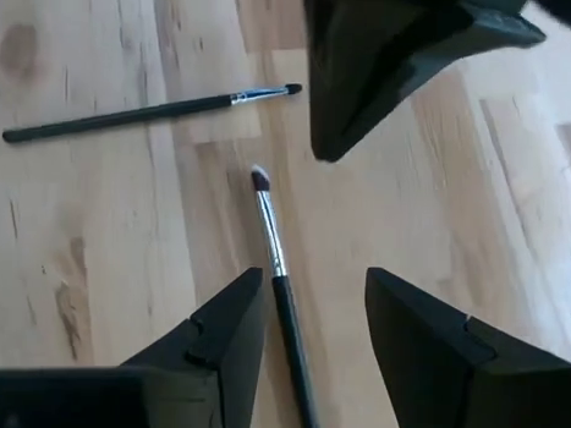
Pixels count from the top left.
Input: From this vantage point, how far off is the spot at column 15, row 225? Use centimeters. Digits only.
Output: 17
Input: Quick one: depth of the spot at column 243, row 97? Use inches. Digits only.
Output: 8
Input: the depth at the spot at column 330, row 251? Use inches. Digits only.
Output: 8
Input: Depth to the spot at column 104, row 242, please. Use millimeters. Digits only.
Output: 173
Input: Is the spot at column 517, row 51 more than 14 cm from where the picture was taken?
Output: yes
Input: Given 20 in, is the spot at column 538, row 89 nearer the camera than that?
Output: yes
